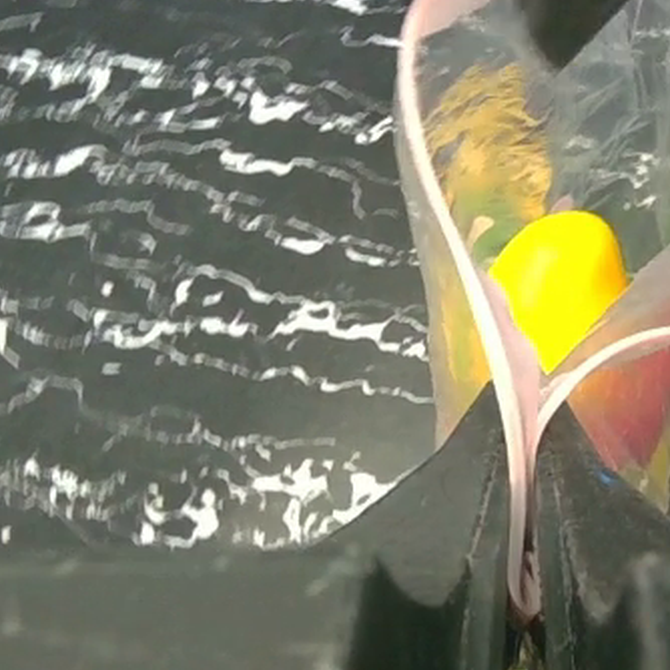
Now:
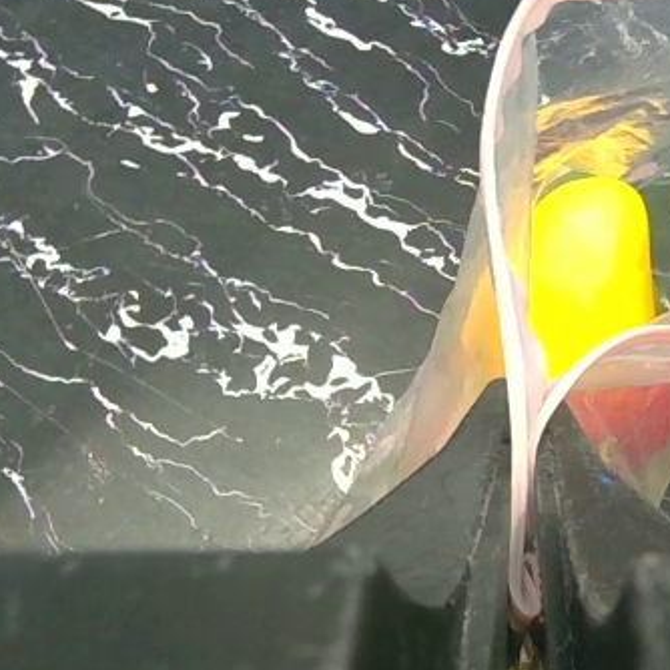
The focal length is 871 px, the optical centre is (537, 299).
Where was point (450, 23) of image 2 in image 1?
[357, 112]
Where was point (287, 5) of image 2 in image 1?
[202, 158]
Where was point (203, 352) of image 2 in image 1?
[231, 518]
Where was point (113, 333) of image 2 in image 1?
[146, 533]
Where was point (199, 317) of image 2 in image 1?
[218, 488]
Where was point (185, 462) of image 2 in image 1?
hidden
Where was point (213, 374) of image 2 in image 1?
[247, 536]
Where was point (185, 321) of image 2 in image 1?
[206, 496]
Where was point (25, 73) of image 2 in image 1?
out of view
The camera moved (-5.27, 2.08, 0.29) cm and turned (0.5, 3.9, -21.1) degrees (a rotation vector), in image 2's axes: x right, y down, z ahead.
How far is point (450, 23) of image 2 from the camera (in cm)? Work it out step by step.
Match in image 1: (357, 112)
Lens distortion: small
With the camera's turn undone = (357, 112) rotated by (-0.5, -3.9, 21.1) degrees = (376, 54)
Parallax in x = 376 − 450 = -74 px
Pixels from centre = 376 − 537 = -161 px
Depth = (focal length × move right − pixels from centre × move ahead) / parallax = (871 × (-5.27) − (-161) × 0.29) / (-74) = (-4590.17 − (-46.69)) / (-74) = -4543.48 / (-74) = 61.4 cm
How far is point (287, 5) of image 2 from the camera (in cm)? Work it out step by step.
Match in image 1: (202, 158)
Lens distortion: small
With the camera's turn undone = (202, 158) rotated by (-0.5, -3.9, 21.1) degrees = (209, 37)
Parallax in x = 209 − 287 = -78 px
Pixels from centre = 209 − 537 = -328 px
Depth = (focal length × move right − pixels from centre × move ahead) / parallax = (871 × (-5.27) − (-328) × 0.29) / (-78) = (-4590.17 − (-95.12)) / (-78) = -4495.05 / (-78) = 57.6 cm
